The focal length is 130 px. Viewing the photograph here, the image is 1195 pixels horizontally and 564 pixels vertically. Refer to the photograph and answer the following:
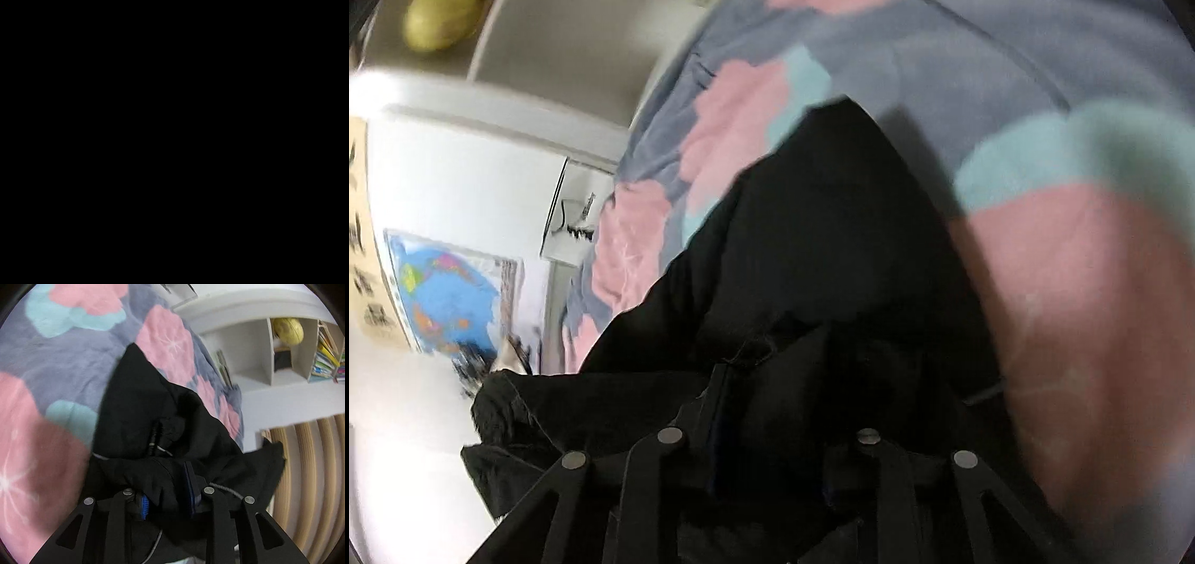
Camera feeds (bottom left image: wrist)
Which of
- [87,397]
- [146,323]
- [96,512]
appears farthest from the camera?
[146,323]

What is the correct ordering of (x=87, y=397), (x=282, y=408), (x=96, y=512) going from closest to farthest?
(x=96, y=512) < (x=87, y=397) < (x=282, y=408)

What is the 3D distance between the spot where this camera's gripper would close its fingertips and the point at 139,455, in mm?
46

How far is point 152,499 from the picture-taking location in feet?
0.28

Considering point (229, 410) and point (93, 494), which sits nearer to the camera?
point (93, 494)

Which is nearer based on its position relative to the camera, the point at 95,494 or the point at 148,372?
the point at 95,494

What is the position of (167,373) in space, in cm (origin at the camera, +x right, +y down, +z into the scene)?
(-0.6, -14.1, 30.3)

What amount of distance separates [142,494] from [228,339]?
0.93 metres

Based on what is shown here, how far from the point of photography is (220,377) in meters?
0.72

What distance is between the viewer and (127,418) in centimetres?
14.9

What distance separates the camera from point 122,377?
0.474 ft

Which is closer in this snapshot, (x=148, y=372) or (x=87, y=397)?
(x=87, y=397)

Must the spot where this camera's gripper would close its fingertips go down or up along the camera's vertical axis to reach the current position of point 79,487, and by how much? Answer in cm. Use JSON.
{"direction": "down", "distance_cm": 2.7}

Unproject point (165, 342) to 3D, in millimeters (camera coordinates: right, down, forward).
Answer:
(-12, -241, 305)

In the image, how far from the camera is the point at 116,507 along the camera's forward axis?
6.3cm

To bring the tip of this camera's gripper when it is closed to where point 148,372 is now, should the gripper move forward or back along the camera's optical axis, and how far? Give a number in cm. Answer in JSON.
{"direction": "forward", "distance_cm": 4.2}

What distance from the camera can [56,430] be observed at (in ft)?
0.33

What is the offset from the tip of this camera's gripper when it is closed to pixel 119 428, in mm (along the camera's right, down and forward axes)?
(-56, -38, 11)

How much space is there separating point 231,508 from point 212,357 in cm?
80.0

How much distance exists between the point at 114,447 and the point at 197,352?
1.660 ft

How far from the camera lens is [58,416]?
0.335 ft

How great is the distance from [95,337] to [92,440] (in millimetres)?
157

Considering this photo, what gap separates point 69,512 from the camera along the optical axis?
0.09 meters

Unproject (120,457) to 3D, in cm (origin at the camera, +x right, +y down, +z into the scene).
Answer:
(-5.5, 2.9, 13.9)

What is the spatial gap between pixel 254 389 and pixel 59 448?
1059mm

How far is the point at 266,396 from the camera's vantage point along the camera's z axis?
28.78 inches

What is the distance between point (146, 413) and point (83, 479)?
0.11 meters
